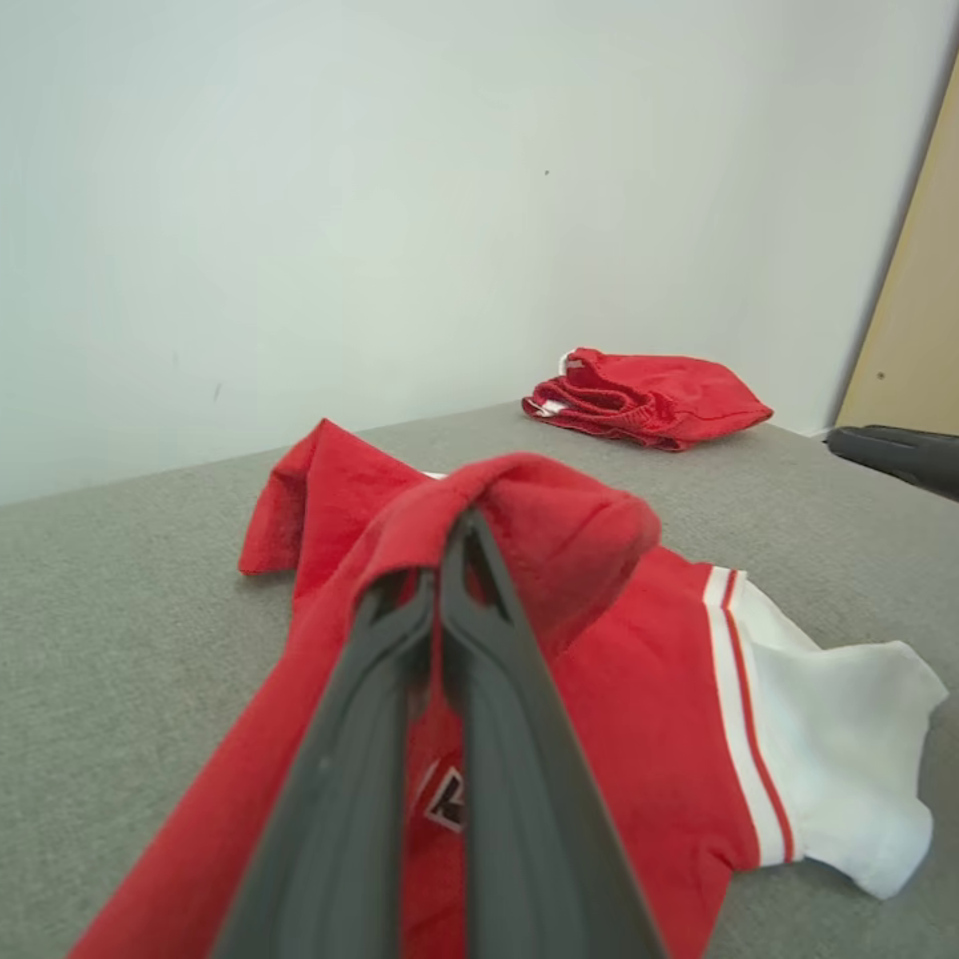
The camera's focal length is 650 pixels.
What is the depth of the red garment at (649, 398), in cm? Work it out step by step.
Physical size: about 17.1 cm
Edge pixels: (548, 380), (764, 419)
Apparent size = sqrt((764 - 548)^2 + (419 - 380)^2) = 219 px
Depth = focal length * physical size / apparent size = 650 * 17.1 / 219 = 50.8 cm
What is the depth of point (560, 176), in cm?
68.6
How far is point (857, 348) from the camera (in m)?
1.210
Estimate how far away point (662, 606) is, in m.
0.280
